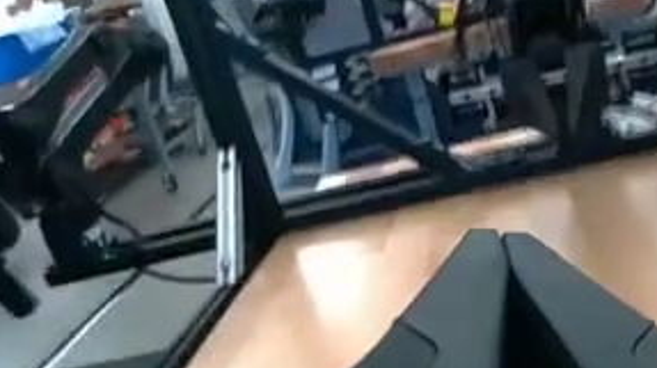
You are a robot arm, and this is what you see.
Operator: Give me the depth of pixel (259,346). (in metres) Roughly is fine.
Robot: It's about 0.59 m away.
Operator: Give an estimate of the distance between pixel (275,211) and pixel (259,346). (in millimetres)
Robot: Estimated: 267 mm.
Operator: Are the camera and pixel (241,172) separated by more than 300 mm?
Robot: Yes.
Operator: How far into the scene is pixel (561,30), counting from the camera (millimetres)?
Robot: 557 mm from the camera.
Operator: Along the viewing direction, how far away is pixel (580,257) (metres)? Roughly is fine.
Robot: I'd say 0.55 m.
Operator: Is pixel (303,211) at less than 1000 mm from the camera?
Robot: Yes.
